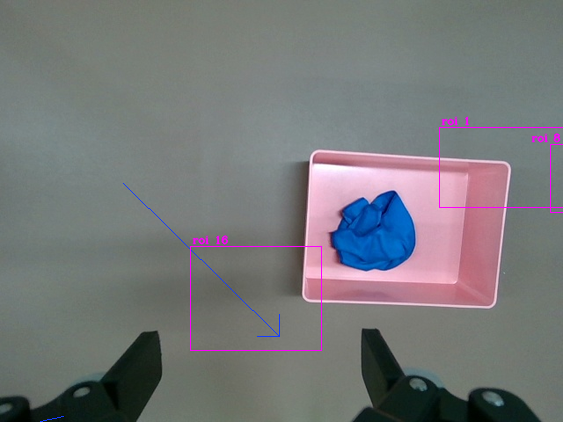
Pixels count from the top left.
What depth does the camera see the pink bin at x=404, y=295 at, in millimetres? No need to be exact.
~589 millimetres
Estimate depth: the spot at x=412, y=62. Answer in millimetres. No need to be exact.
~614 millimetres
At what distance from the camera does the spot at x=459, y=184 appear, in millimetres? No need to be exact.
~637 millimetres
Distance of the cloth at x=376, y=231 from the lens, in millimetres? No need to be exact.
~609 millimetres
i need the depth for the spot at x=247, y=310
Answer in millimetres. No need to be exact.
~651 millimetres
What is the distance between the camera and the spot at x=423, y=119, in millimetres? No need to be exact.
~625 millimetres
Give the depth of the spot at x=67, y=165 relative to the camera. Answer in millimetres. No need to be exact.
~614 millimetres
